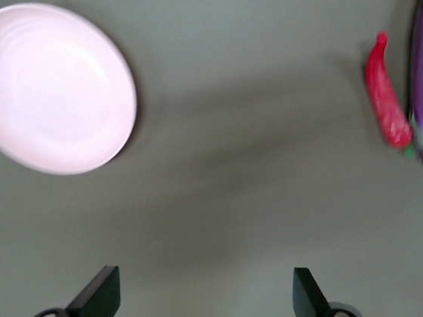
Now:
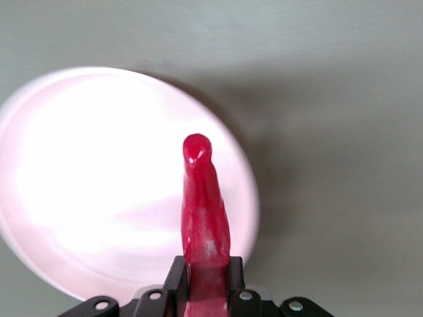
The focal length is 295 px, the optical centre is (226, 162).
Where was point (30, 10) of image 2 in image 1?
out of view
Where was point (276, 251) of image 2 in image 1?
[159, 125]
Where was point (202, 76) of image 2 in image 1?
[93, 10]
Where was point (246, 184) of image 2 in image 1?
[125, 73]
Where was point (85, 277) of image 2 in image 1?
[37, 154]
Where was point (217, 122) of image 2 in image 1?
[100, 34]
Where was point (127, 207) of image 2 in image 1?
[59, 101]
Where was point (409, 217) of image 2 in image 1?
[234, 92]
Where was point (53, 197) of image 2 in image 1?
[9, 98]
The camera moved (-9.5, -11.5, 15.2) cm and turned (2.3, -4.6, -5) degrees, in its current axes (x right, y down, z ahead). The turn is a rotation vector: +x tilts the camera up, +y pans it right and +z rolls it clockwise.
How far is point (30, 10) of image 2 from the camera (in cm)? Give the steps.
In image 1: out of view, so can't triangulate
Depth by eye ≈ 19.6 cm
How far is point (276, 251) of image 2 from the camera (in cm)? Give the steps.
In image 1: (159, 125)
Lens distortion: small
Without the rotation = (159, 125) rotated by (-2.3, 4.6, 5) degrees = (187, 133)
Shift in y = 133 - 251 = -118 px
Pixels from centre = 133 - 162 = -29 px
Depth = (focal length * move down - pixels from centre * move ahead) / shift = (295 * (-11.5) - (-29) * 15.2) / (-118) = (-3392.5 - (-440.8)) / (-118) = -2951.7 / (-118) = 25.0 cm
